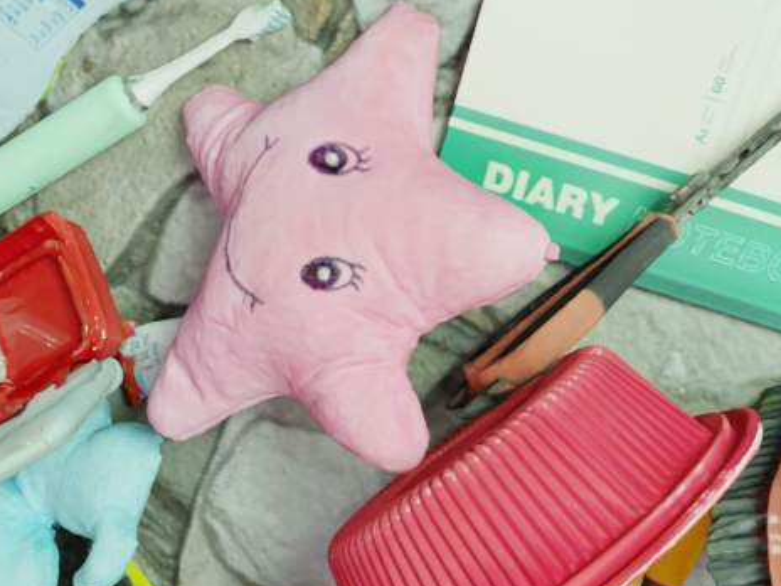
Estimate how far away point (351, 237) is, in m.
0.58
